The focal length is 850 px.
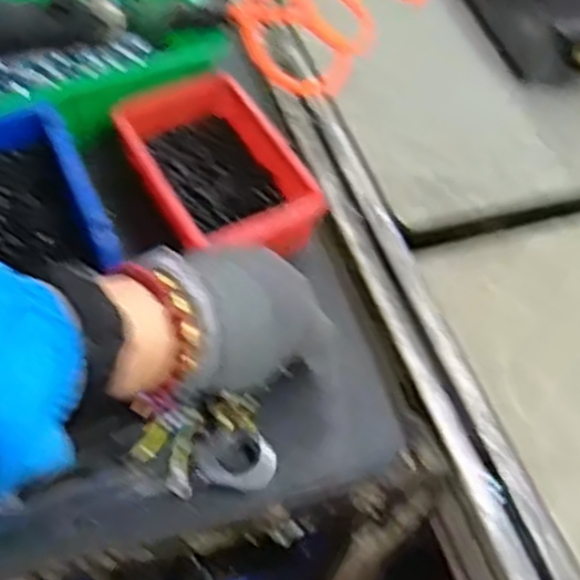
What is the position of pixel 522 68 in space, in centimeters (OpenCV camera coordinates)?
(20.1, -19.3, 74.3)

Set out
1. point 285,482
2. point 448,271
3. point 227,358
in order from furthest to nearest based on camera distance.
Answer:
point 448,271 > point 285,482 > point 227,358

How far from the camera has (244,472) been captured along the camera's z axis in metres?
0.50

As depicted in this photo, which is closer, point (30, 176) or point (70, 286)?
point (70, 286)

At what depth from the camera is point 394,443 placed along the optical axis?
52.9 centimetres

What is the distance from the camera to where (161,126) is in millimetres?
620

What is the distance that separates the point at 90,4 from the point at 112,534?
0.35 meters

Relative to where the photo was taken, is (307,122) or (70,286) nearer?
(70,286)

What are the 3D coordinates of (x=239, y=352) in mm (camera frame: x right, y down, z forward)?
(-26, 32, 442)

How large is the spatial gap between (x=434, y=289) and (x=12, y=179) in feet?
0.99

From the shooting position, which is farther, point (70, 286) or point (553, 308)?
point (553, 308)

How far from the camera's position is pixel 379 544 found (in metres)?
0.59

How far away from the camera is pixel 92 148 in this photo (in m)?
0.60

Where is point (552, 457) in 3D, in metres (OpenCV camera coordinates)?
(0.164, 0.104, 0.567)

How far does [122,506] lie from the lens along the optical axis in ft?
1.59

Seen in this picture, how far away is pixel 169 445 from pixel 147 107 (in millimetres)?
251

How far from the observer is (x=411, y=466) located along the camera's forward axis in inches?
20.64

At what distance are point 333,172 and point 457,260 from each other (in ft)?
0.38

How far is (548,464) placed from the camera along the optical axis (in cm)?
56.5

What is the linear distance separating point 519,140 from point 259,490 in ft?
1.24

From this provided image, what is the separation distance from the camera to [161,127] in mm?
620

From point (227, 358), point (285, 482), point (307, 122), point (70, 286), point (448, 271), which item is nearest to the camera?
point (70, 286)

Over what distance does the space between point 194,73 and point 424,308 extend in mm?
237
